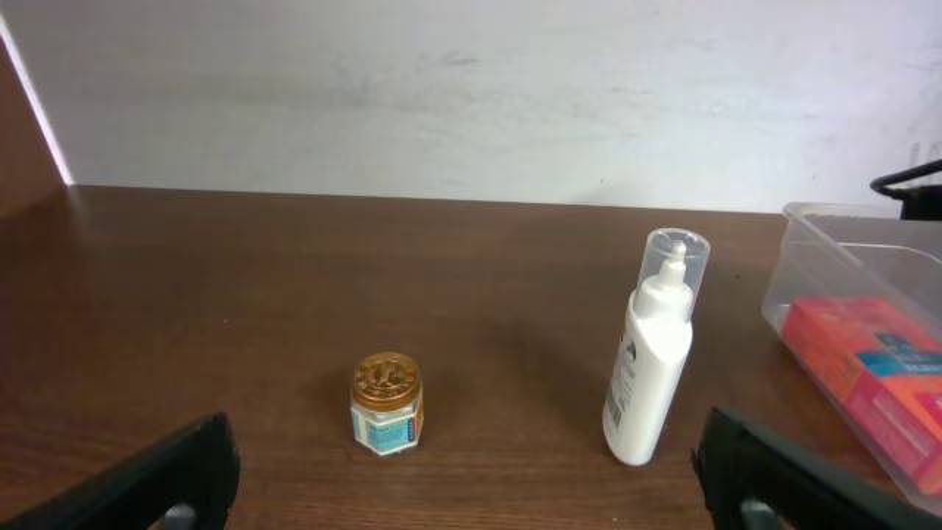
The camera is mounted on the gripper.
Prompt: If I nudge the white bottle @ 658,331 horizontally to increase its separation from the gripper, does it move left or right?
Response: right

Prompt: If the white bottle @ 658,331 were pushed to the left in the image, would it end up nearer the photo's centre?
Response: yes

